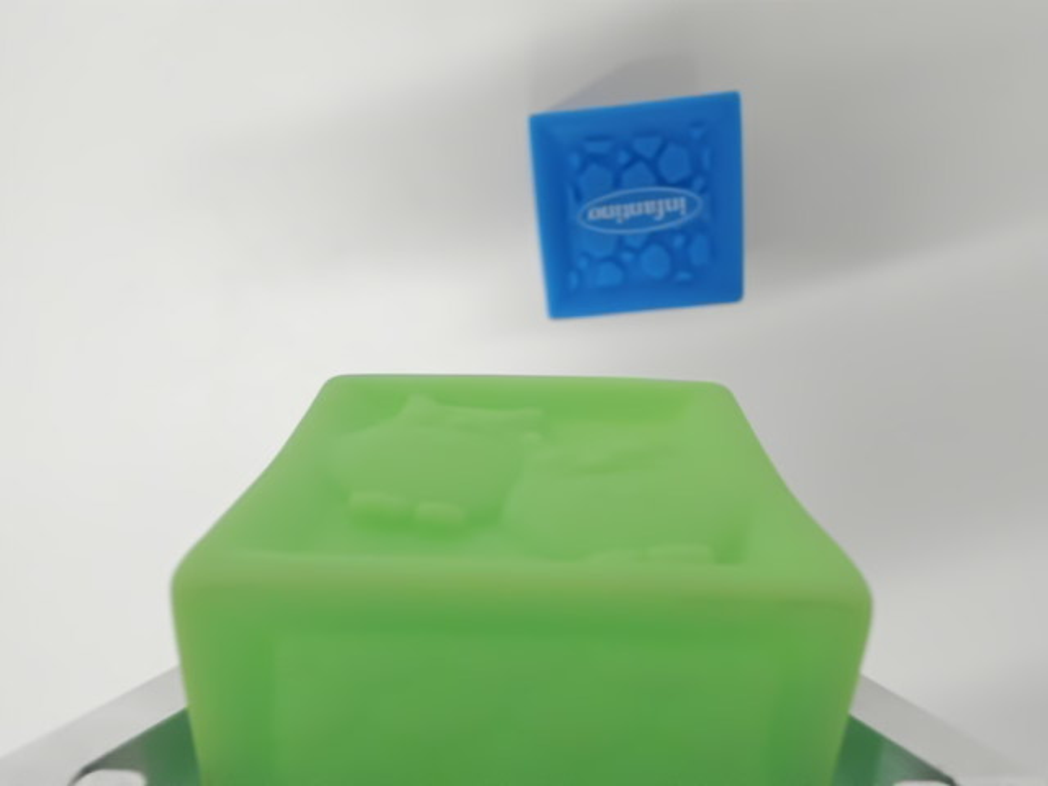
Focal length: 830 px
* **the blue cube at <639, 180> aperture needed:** 5.3cm
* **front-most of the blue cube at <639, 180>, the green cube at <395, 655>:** the green cube
